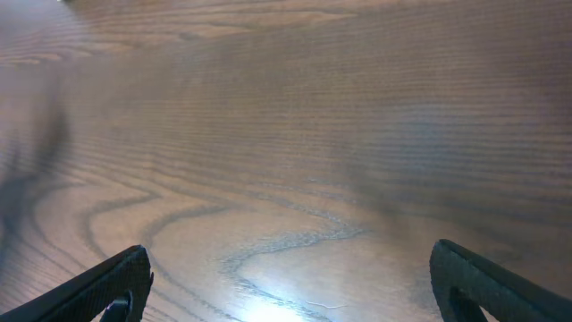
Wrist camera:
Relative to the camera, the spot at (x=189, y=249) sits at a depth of 244 millimeters.
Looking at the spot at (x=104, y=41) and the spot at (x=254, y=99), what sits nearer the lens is the spot at (x=254, y=99).
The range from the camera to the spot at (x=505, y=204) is 168 millimeters.
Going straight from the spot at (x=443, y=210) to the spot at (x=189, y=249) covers 195 millimeters.
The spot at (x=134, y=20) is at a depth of 390 millimeters.
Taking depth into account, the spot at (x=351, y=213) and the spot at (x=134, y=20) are 386 millimeters apart.
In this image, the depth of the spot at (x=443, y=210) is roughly 179 millimeters.
